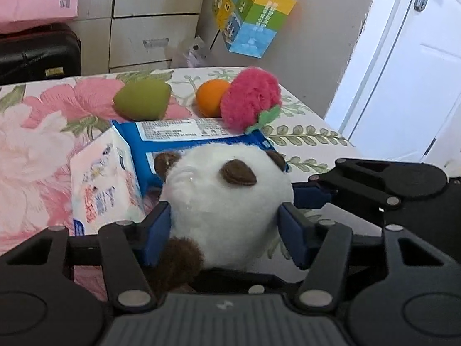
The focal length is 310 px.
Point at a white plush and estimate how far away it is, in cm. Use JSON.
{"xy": [231, 222], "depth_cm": 13.7}
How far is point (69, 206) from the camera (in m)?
0.19
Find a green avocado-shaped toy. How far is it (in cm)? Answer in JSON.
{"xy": [141, 100], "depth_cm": 26.3}
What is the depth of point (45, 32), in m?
0.67
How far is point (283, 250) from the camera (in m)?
0.20
